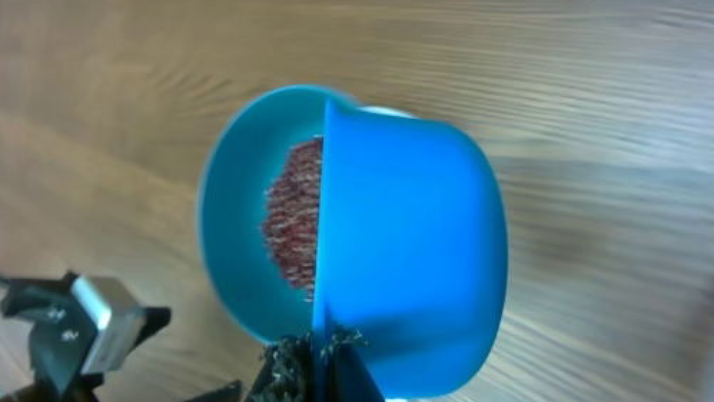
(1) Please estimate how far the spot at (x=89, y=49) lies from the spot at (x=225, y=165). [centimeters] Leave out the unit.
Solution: 41.3
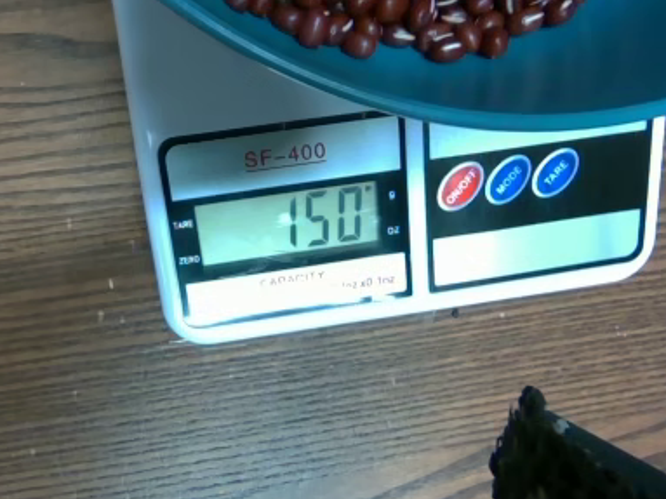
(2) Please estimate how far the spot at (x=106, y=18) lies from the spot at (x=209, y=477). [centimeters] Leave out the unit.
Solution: 15.1
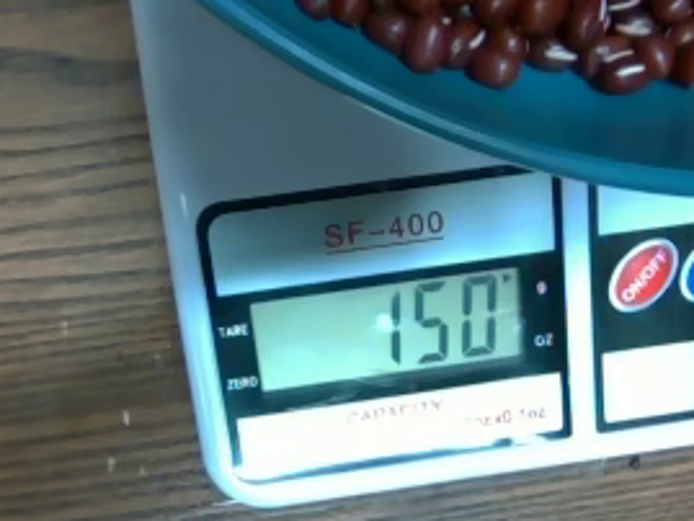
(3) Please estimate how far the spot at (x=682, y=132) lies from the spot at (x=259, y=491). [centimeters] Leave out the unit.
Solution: 10.3
